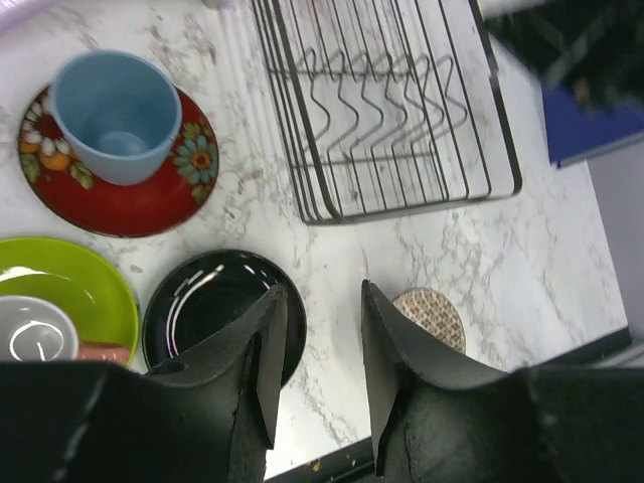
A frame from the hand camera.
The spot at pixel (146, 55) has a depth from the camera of 388 mm.
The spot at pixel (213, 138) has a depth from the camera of 385 mm.
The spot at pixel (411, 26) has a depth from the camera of 563 mm.
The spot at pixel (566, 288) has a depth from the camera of 622 mm.
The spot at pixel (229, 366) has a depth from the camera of 73 mm.
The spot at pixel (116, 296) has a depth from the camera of 331 mm.
